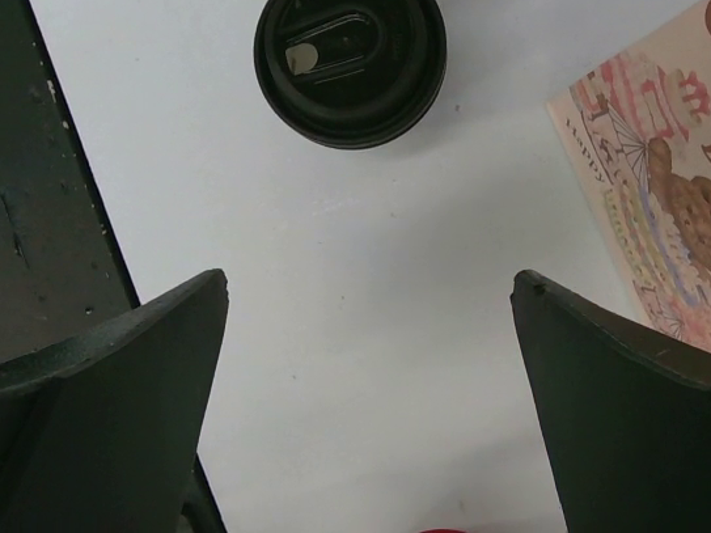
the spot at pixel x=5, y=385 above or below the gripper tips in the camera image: below
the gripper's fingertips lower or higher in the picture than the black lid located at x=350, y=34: lower
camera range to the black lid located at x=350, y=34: 22.3 cm
